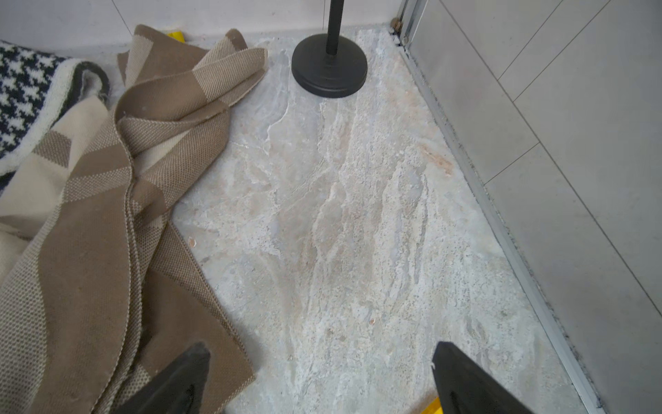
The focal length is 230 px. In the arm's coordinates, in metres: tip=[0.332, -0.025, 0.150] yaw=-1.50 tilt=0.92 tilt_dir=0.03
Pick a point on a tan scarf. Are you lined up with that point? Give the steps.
Tan scarf: pixel (109, 302)
Where the gripper would land if it went straight down: (314, 344)
Gap right in the picture ~ -0.181 m
Gap up in the picture ~ 0.029 m
Picture right, in the arm's axes = (cos(yaw), sin(yaw)) = (cos(-1.50), sin(-1.50)) = (0.071, -0.997)
Picture up, in the arm's axes = (-sin(yaw), cos(yaw)) = (0.997, 0.071)
Move = gap right * picture right + gap up * picture up = -0.181 * (0.071, -0.997) + 0.029 * (0.997, 0.071) = (0.016, 0.183) m
New position = tip + move = (0.332, -0.025) + (0.016, 0.183) = (0.348, 0.158) m
Length of the move = sqrt(0.016**2 + 0.183**2) = 0.184 m
Lined up (within 0.02 m)? 0.184 >= 0.02, so no
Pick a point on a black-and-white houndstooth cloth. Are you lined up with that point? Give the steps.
Black-and-white houndstooth cloth: pixel (65, 85)
Where the gripper would land if it went straight down: (314, 344)
Gap right in the picture ~ -0.322 m
Gap up in the picture ~ 0.270 m
Picture right, in the arm's axes = (cos(yaw), sin(yaw)) = (cos(-1.50), sin(-1.50)) = (0.071, -0.997)
Picture up, in the arm's axes = (-sin(yaw), cos(yaw)) = (0.997, 0.071)
Move = gap right * picture right + gap up * picture up = -0.322 * (0.071, -0.997) + 0.270 * (0.997, 0.071) = (0.246, 0.340) m
New position = tip + move = (0.332, -0.025) + (0.246, 0.340) = (0.578, 0.315) m
Length of the move = sqrt(0.246**2 + 0.340**2) = 0.420 m
Lined up (within 0.02 m)? 0.420 >= 0.02, so no
